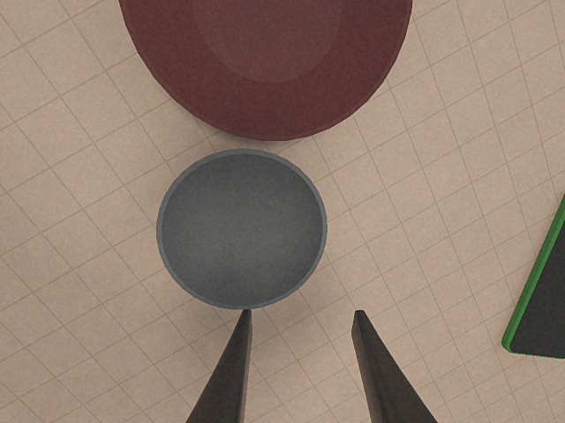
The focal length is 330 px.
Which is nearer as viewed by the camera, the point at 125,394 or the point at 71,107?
the point at 71,107

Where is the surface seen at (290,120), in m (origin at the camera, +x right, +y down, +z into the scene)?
(0.005, -0.054, 0.195)

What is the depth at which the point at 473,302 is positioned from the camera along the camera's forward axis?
27.3 cm

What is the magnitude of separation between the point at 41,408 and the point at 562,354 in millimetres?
427

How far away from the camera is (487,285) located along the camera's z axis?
0.888 ft

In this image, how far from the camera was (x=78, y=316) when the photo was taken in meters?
0.225

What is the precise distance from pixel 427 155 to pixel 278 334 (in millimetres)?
172

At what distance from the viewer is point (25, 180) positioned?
198 millimetres

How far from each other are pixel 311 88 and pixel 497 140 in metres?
0.145

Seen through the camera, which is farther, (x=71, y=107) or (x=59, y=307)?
(x=59, y=307)

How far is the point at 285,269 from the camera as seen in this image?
0.727 ft

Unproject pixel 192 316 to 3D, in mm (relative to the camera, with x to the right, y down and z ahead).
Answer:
(-65, 76, 238)

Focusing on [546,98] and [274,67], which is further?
[546,98]

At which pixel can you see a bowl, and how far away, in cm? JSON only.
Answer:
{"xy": [241, 229], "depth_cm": 22.2}

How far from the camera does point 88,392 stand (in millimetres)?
241

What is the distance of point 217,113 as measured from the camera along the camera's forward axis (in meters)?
0.186

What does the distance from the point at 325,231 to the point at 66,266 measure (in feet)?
0.557

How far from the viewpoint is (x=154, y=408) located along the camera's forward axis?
25.3 cm
